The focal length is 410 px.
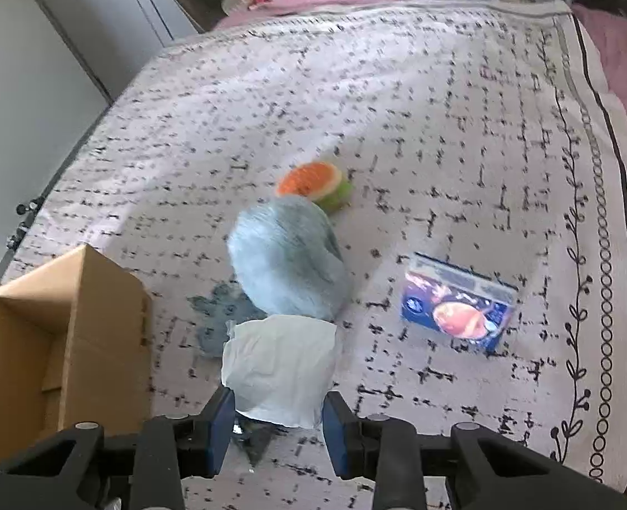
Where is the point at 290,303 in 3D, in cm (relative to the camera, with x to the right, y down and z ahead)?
(-1.5, 3.1, 27.0)

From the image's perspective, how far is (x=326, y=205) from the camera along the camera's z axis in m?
0.347

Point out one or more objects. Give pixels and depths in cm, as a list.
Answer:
- blue printed carton (459, 313): 24.9 cm
- white soft pack (279, 371): 13.6 cm
- patterned bedspread (434, 115): 40.1 cm

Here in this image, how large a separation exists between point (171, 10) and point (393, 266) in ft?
4.514

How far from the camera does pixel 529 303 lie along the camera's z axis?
27.5 centimetres

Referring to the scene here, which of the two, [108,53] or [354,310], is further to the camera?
[108,53]

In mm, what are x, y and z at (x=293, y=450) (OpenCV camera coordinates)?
(-12, 131, 257)

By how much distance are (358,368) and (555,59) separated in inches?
18.63

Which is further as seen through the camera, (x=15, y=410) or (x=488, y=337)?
(x=15, y=410)

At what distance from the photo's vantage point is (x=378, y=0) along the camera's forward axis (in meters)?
0.652

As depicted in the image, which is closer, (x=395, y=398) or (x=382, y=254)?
(x=395, y=398)

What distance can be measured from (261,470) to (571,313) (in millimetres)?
250

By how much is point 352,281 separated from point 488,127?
8.52 inches

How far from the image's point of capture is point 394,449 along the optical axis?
0.078 meters

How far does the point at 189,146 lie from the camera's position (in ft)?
1.684

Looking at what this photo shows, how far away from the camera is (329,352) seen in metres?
0.137

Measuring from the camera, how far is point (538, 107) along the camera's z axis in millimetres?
383

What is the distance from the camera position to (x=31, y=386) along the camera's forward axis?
34.0 centimetres
